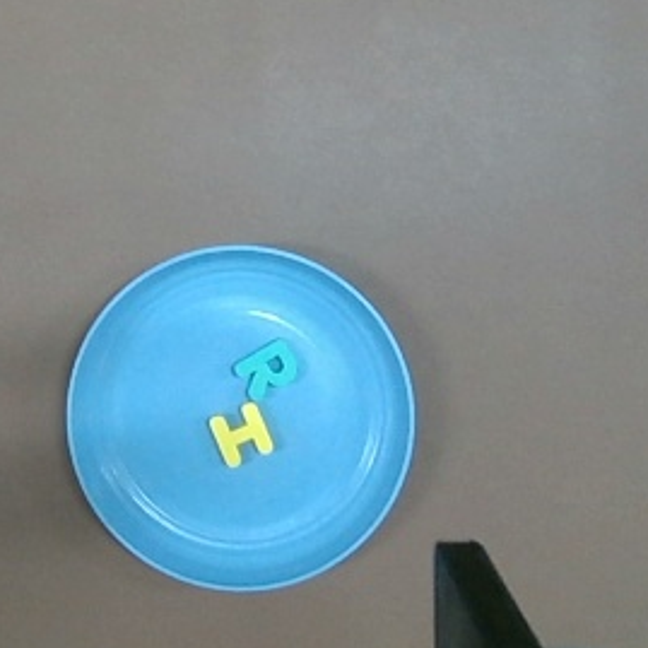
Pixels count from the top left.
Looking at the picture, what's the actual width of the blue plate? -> 7.7in
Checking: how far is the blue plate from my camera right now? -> 21.3in
